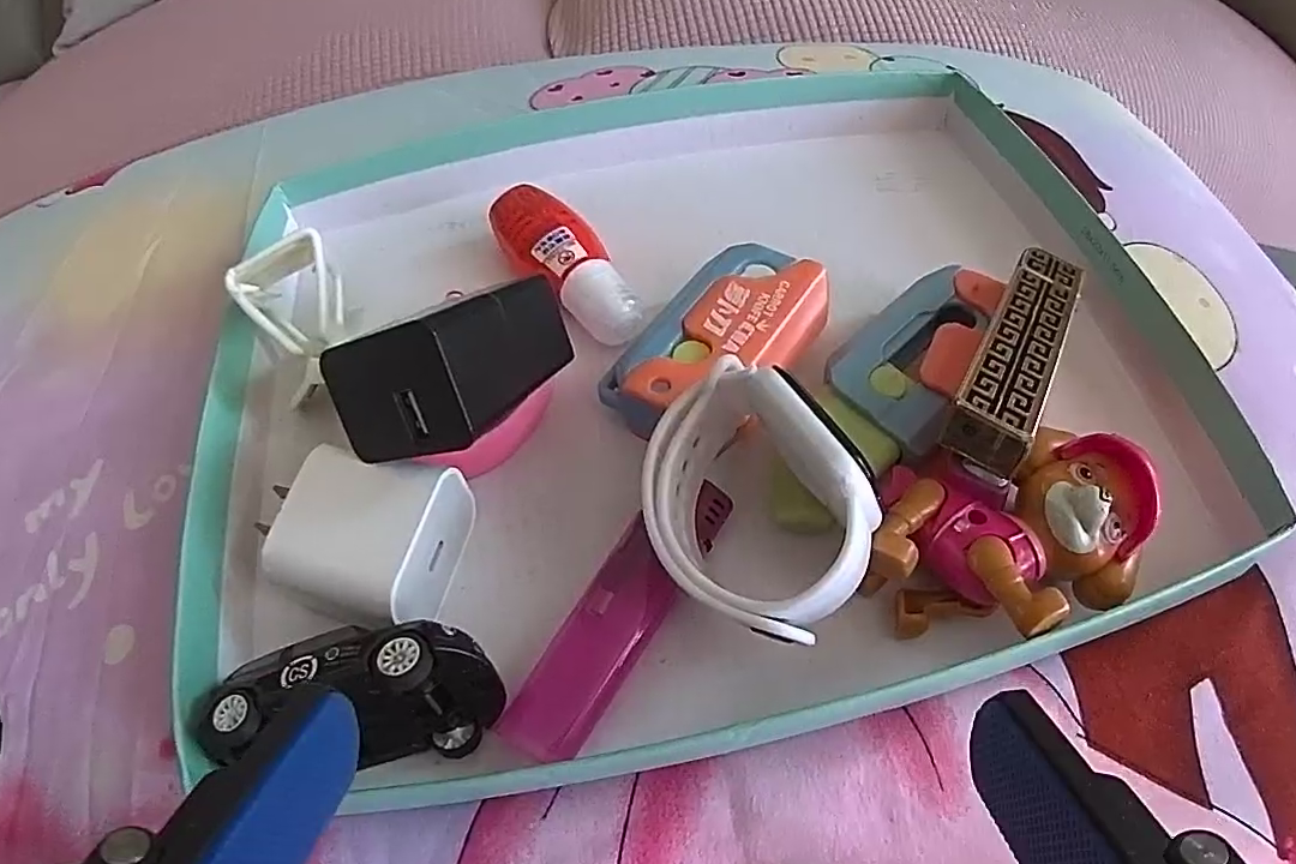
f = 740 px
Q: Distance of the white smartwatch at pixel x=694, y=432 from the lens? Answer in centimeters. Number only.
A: 16.9
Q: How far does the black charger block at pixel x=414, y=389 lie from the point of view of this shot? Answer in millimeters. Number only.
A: 158
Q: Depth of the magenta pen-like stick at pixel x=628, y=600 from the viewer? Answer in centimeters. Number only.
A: 17.4
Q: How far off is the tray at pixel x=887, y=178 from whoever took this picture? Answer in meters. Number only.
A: 0.268
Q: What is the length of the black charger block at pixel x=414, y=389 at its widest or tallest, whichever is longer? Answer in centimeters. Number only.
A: 6.1
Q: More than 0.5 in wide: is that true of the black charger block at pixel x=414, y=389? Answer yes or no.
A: Yes
